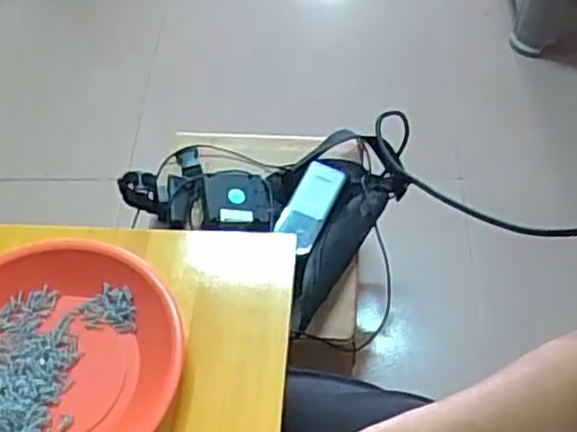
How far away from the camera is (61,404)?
0.49 m

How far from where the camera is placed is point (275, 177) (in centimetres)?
93.7

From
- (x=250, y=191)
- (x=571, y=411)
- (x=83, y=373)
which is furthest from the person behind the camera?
(x=250, y=191)

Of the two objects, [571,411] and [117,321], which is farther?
[117,321]

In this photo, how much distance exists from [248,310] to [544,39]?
114.9cm

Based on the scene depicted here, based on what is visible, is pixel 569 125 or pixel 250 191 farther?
pixel 569 125

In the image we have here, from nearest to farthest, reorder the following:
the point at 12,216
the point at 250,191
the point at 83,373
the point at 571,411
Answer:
1. the point at 571,411
2. the point at 83,373
3. the point at 250,191
4. the point at 12,216

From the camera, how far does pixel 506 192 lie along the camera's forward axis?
148.8cm

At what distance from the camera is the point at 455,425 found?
40.2 cm

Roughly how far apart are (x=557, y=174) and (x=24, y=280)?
48.67 inches

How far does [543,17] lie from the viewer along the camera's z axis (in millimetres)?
1407

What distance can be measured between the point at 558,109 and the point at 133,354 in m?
1.24

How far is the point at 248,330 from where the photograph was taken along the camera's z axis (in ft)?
1.78

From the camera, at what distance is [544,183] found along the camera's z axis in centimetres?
149.0

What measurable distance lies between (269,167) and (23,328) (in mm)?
509

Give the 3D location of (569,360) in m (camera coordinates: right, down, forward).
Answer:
(0.172, 0.089, 0.419)

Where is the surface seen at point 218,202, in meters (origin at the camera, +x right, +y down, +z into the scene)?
(-0.088, -0.017, 0.868)

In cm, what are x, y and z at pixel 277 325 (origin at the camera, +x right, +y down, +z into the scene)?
(-0.8, 8.6, 54.2)

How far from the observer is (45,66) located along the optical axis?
1.58 metres

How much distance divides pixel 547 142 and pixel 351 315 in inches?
33.59

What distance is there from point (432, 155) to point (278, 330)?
1017 millimetres

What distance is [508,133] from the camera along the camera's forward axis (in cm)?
149.1
